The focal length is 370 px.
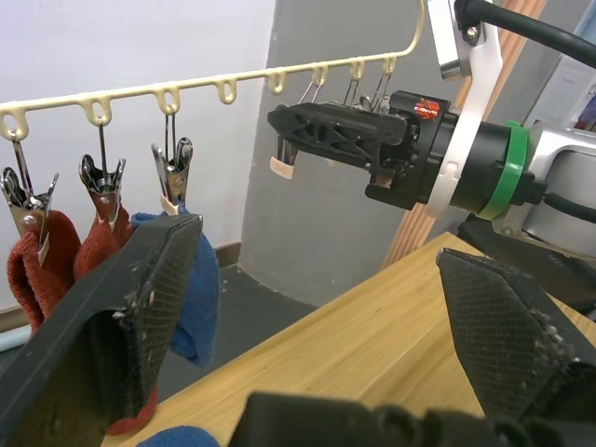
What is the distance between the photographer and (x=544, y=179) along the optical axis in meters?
0.17

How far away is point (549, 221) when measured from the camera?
6.97 inches

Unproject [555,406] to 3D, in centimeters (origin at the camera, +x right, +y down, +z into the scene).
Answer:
(4.7, 3.3, 6.4)

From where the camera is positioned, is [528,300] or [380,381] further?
[380,381]

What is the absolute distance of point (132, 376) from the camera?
0.220 feet

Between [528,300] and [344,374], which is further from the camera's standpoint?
[344,374]

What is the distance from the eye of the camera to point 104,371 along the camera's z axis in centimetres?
6.5

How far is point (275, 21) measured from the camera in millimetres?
895

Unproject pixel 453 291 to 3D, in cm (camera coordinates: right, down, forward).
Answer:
(4.4, 1.9, 10.0)

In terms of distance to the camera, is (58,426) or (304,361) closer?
(58,426)

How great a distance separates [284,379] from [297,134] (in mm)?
267

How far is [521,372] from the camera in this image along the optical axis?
0.07 meters

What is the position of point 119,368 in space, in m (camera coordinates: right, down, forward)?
(-0.031, 0.027, 0.066)

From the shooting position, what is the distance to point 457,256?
10.0cm

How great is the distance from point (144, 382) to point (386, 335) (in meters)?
0.39

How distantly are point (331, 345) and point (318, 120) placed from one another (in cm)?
29.1

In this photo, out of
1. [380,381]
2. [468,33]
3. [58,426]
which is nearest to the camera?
[58,426]

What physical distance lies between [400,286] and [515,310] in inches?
16.74

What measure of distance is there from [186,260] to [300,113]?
115 mm

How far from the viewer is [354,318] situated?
436 mm

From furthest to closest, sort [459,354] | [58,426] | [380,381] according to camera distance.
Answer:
[380,381]
[459,354]
[58,426]

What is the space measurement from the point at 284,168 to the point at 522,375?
16.3cm

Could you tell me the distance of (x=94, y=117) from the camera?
0.17 metres
